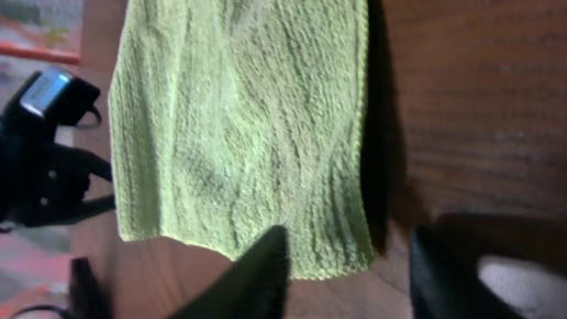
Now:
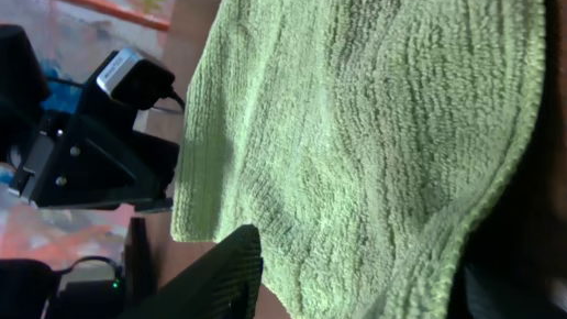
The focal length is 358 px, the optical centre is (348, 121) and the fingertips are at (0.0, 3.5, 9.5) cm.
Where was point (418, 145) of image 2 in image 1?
[296, 70]
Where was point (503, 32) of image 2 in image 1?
out of view
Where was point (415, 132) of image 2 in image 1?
[293, 60]
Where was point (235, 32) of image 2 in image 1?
[146, 34]
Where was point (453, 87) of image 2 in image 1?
[313, 19]
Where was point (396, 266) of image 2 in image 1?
[302, 172]
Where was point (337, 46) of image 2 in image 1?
[228, 12]
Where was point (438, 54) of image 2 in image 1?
out of view
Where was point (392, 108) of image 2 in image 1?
[274, 46]
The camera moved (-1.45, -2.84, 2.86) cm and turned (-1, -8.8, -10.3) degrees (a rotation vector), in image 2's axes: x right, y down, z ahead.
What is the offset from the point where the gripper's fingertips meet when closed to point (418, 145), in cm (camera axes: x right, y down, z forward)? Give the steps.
In image 1: (296, 70)
Lens distortion: small
With the camera's turn undone = (296, 70) rotated by (1, 8.8, 10.3) degrees = (361, 61)
Shift in y = 61 - 145 = -84 px
Pixels from centre = 61 - 121 = -60 px
Depth = (focal length * move down - pixels from centre * move ahead) / shift = (358 * (-2.84) - (-60) * 2.86) / (-84) = (-1016.72 - (-171.6)) / (-84) = -845.12 / (-84) = 10.1 cm
Right of the camera = (x - centre x) * depth / focal length = (418 - 348) * 10.1 / 358 = 2.0 cm
Down from the camera = (y - centre y) * depth / focal length = (145 - 121) * 10.1 / 358 = 0.7 cm
Offset = (right, down, depth) - fingertips = (2.0, 0.7, 10.1) - (0.0, 3.5, 9.5) = (2.0, -2.8, 0.6) cm
If I closed now, would that point be between the fingertips? no
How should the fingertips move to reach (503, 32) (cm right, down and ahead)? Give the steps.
In image 1: out of view, so can't triangulate
Depth ≈ 8.7 cm
Right of the camera = (x - centre x) * depth / focal length = (503 - 348) * 8.7 / 358 = 3.8 cm
Down from the camera = (y - centre y) * depth / focal length = (32 - 121) * 8.7 / 358 = -2.2 cm
Offset = (right, down, depth) - fingertips = (3.8, -2.2, 8.7) - (0.0, 3.5, 9.5) = (3.8, -5.7, -0.8) cm
If I closed now, would that point be between the fingertips? no
